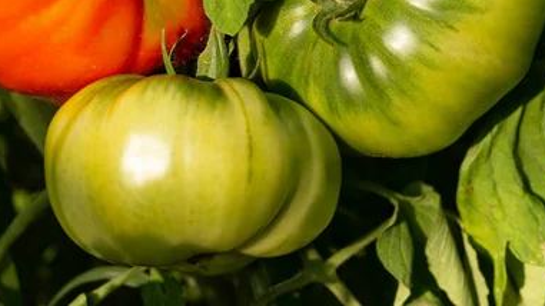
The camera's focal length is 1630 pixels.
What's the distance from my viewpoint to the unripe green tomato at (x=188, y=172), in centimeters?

47.8cm

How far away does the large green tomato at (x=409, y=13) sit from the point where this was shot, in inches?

20.3in

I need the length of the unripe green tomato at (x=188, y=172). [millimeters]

88mm

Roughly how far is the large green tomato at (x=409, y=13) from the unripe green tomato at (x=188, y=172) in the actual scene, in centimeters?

9.2cm

